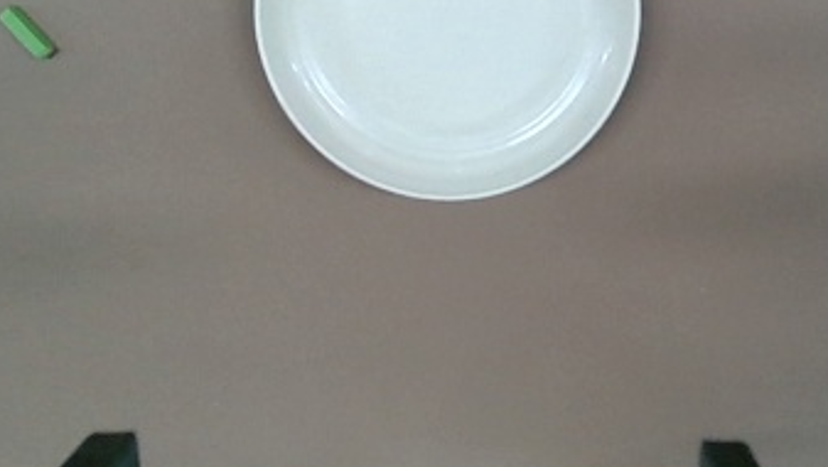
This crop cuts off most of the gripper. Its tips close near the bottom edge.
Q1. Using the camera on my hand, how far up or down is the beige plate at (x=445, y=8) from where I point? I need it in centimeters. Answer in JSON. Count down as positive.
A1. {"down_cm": -7.6}

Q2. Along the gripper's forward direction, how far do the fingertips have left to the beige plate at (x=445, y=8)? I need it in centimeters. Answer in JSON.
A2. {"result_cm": 35.9}

